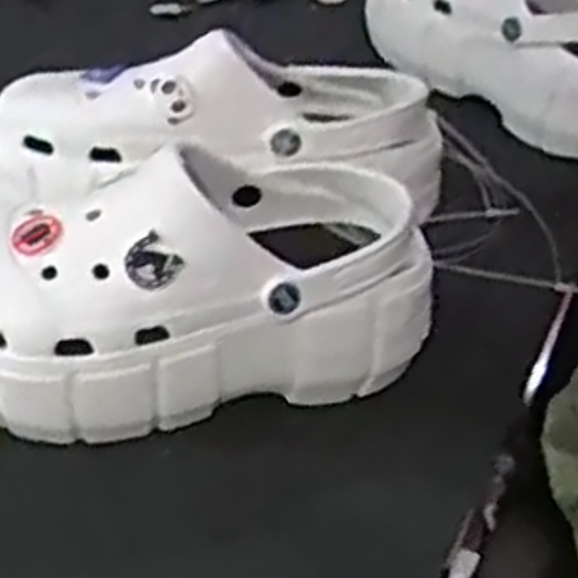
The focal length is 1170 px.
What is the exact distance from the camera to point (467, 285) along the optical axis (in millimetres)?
612

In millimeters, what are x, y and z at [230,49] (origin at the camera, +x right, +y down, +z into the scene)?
(-31, -125, 611)

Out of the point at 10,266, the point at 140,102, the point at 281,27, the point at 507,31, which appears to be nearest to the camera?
the point at 10,266

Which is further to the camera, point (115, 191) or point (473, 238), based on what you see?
point (473, 238)

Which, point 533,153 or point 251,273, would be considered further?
point 533,153

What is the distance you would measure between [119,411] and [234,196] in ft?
0.411

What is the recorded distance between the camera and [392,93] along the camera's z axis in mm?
688

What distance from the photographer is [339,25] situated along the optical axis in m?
0.961

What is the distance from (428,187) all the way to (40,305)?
0.848ft

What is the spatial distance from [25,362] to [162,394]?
0.220 feet

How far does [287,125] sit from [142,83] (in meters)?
0.081

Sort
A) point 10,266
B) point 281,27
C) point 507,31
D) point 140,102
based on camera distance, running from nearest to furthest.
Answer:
point 10,266
point 140,102
point 507,31
point 281,27

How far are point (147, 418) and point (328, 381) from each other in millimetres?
91

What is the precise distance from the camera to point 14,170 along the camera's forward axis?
2.085 feet

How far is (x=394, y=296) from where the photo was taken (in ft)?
1.889

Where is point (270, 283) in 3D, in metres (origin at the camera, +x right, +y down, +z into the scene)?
(-0.009, -0.003, 0.539)

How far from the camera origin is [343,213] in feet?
1.967

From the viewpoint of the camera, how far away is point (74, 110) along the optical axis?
631 mm

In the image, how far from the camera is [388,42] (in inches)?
35.66

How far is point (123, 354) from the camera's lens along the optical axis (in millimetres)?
524

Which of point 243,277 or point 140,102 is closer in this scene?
point 243,277

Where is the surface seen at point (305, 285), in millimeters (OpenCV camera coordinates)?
(8, -2, 544)

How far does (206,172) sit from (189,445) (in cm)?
13.5
